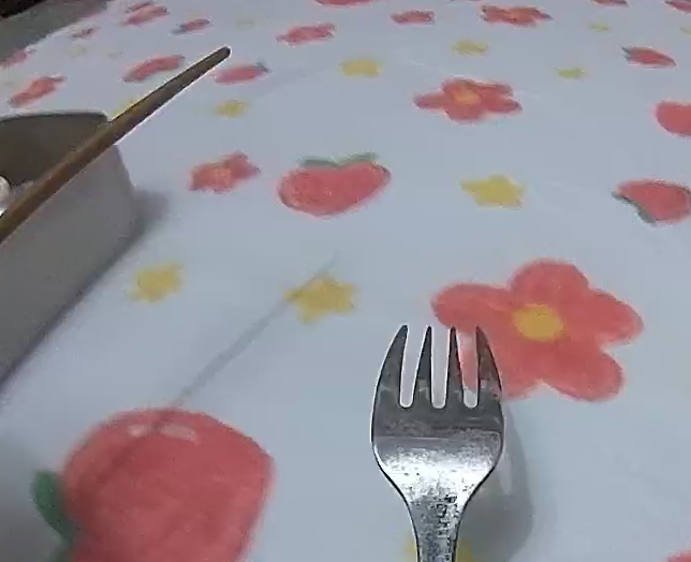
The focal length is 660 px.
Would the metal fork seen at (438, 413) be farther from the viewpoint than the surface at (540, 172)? No
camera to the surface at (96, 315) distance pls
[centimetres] 25.7
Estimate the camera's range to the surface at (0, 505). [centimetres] 19.1
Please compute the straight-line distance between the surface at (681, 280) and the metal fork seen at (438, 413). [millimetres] 140
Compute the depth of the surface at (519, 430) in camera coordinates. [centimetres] 18.3
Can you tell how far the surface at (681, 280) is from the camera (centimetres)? 22.4
